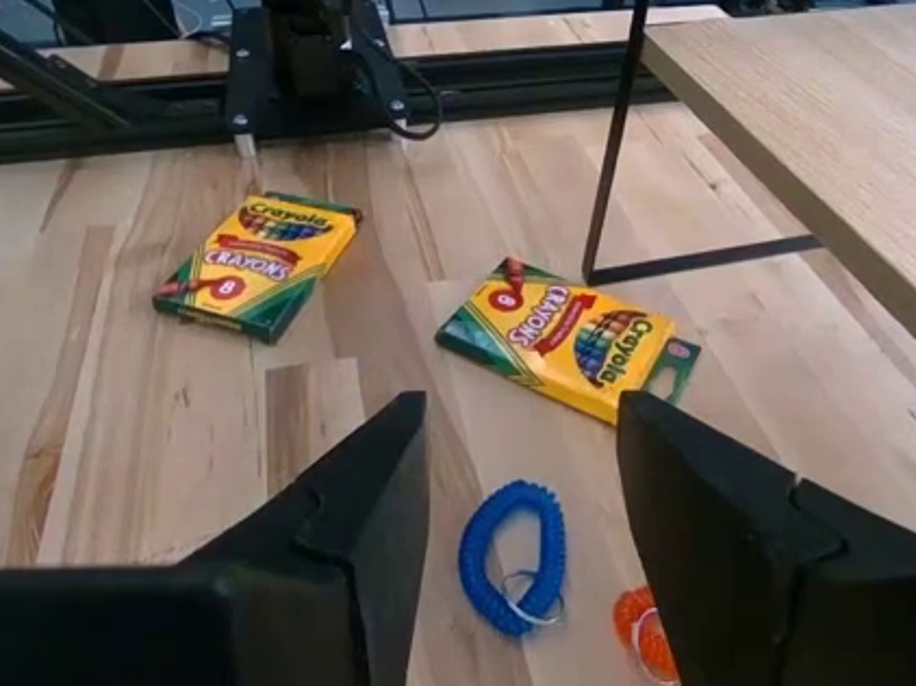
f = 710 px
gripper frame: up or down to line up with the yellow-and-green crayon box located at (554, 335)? Down.
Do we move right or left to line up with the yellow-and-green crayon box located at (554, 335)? Right.
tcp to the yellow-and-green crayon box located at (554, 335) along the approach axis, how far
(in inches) 8.8 inches.
